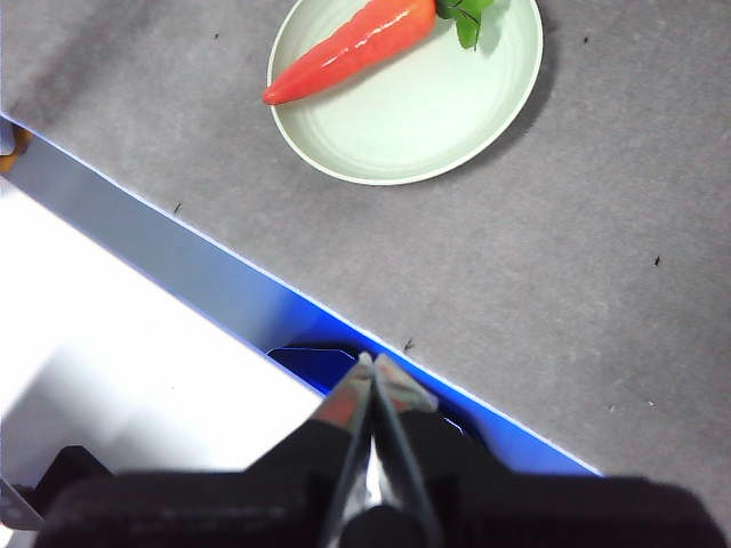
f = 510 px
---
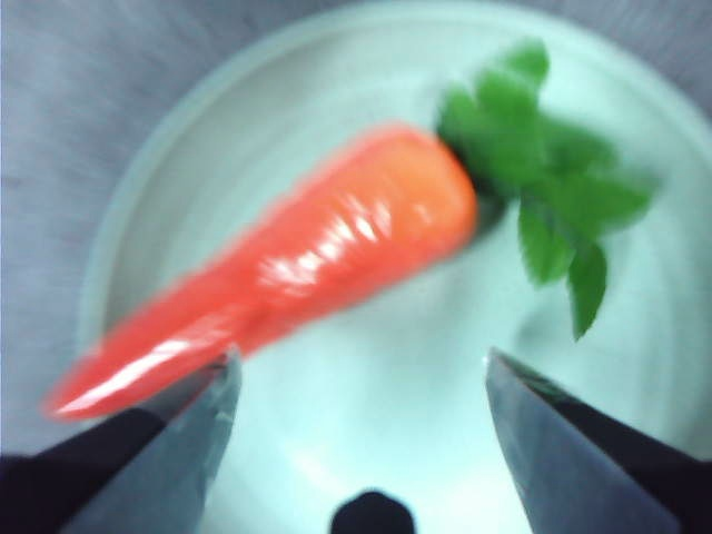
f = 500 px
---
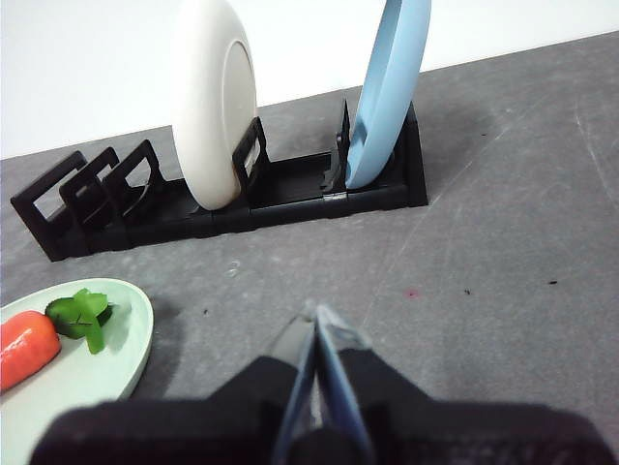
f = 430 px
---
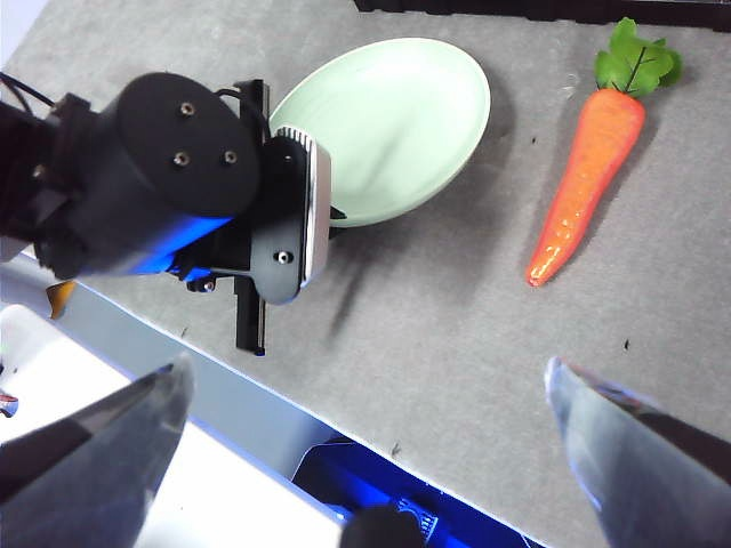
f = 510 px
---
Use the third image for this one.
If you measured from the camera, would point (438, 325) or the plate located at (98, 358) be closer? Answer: point (438, 325)
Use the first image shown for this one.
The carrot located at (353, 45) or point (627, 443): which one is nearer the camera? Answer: point (627, 443)
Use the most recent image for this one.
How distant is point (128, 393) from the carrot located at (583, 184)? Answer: 304 mm
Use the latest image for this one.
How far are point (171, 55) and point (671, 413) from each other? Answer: 602 mm
